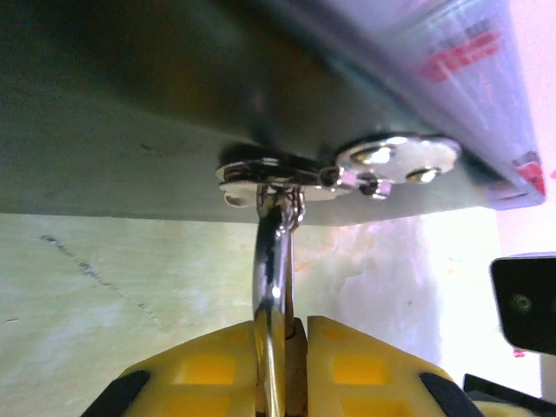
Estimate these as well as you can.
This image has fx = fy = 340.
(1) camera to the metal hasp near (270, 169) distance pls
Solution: The metal hasp near (270, 169) sits about 6.6 cm away.
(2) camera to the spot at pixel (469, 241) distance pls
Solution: The spot at pixel (469, 241) sits about 37.7 cm away.
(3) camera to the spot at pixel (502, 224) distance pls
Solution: The spot at pixel (502, 224) sits about 55.5 cm away.
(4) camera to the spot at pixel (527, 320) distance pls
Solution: The spot at pixel (527, 320) sits about 15.0 cm away.
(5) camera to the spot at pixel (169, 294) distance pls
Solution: The spot at pixel (169, 294) sits about 10.5 cm away.
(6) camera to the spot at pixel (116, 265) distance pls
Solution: The spot at pixel (116, 265) sits about 9.5 cm away.
